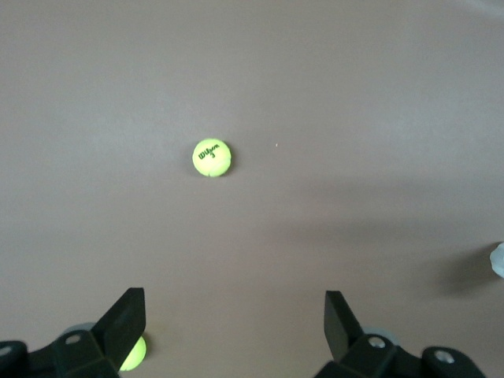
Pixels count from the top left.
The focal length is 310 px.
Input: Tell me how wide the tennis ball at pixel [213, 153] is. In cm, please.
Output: 6.8 cm
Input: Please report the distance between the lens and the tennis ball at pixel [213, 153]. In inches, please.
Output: 20.7 in
